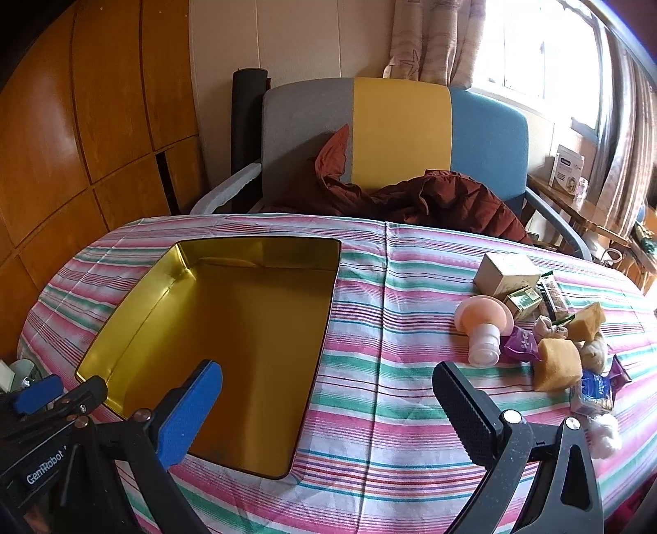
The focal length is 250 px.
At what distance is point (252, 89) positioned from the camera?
2.774 feet

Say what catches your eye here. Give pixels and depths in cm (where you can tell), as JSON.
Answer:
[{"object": "empty gold tin tray", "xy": [123, 312], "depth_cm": 25.7}, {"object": "dark red jacket", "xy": [431, 197], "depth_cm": 57.7}, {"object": "pink mushroom-shaped bottle", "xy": [483, 325], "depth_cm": 22.9}, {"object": "beige box", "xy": [505, 267], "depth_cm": 27.9}, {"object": "white cotton ball", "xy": [606, 431]}, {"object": "small green-gold box", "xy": [524, 300], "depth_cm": 26.2}]

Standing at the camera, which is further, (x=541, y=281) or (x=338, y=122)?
(x=338, y=122)

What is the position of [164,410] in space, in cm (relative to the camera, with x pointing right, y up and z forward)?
(-5.5, -4.2, 6.5)

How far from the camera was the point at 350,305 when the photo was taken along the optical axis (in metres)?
0.303

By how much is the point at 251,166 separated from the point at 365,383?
974 millimetres

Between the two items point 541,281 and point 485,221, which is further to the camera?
point 485,221

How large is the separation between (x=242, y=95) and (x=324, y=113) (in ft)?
1.395

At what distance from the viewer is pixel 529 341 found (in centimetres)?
21.0

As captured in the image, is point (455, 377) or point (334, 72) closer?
point (455, 377)

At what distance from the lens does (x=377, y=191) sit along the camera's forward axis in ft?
2.815

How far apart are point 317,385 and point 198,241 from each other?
287mm

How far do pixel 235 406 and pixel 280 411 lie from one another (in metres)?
0.045

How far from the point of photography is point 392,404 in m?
0.210

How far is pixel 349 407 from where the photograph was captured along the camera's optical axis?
20.8 centimetres

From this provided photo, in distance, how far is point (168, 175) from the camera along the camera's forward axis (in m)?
0.955

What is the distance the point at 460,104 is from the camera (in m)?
0.675

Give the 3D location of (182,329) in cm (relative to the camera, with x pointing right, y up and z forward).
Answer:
(-18.5, -5.5, 28.5)
